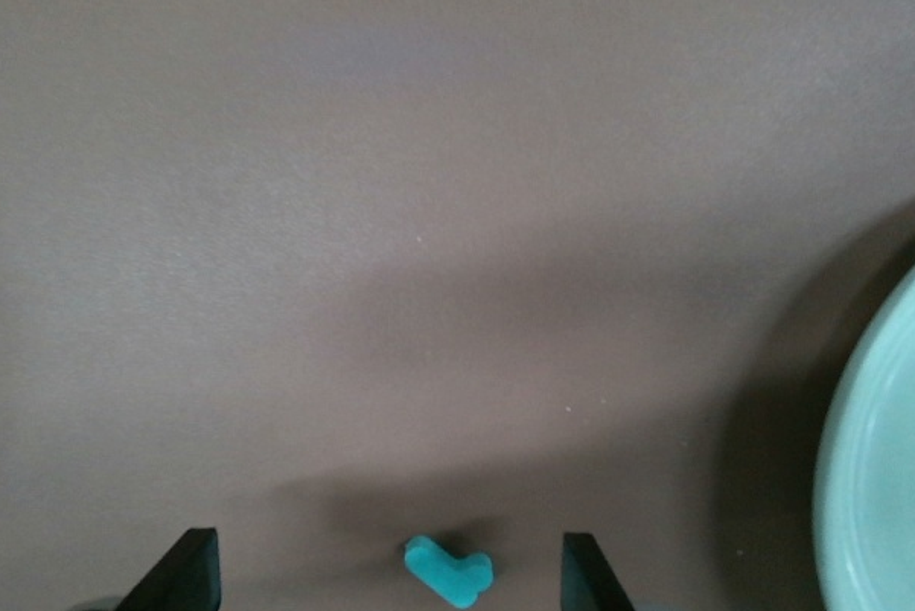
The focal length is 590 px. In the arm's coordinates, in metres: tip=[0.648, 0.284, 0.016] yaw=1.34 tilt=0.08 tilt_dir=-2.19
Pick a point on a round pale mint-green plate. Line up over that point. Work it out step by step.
Round pale mint-green plate: at (865, 497)
Going straight down, the gripper lands at: (404, 516)
Offset right in the picture ≈ 0.132 m
Offset up in the picture ≈ 0.010 m
Picture right, in the arm's axes = (cos(yaw), sin(yaw)) = (cos(1.34), sin(1.34)) = (0.229, 0.973)
Picture up, in the arm's axes = (-sin(yaw), cos(yaw)) = (-0.973, 0.229)
Move = offset right · picture right + offset up · picture up = 0.132 · (0.229, 0.973) + 0.010 · (-0.973, 0.229) = (0.020, 0.131) m
New position = tip + move = (0.648, 0.284) + (0.020, 0.131) = (0.668, 0.415) m
Distance to move = √(0.020² + 0.131²) = 0.133 m
Lined up before moving (within 0.02 m)? 0.133 ≥ 0.02, so no
